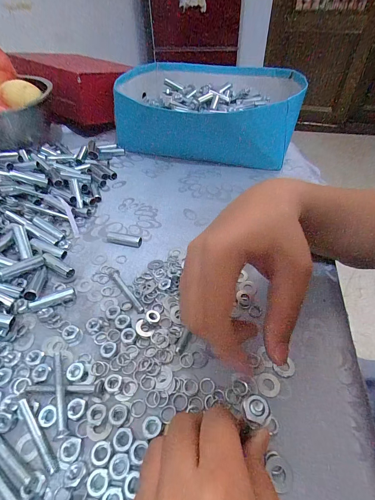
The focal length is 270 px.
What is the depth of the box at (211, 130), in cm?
49.4
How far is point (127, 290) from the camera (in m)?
0.253
